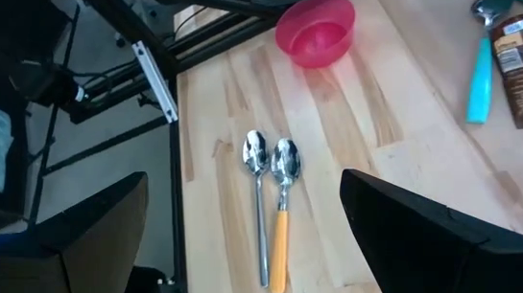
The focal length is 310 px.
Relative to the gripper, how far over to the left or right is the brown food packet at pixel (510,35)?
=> 307mm right
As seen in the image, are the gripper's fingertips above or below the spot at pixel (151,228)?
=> Above
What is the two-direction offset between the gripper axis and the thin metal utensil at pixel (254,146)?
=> 35mm right, 115mm down
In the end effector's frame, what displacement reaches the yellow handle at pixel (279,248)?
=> 59mm right, 206mm down, 208mm forward
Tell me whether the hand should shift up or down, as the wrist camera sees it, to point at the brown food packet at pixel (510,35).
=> Up
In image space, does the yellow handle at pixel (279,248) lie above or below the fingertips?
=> Below
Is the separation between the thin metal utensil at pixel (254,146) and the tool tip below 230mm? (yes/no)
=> No
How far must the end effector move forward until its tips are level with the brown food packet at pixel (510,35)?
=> 263mm
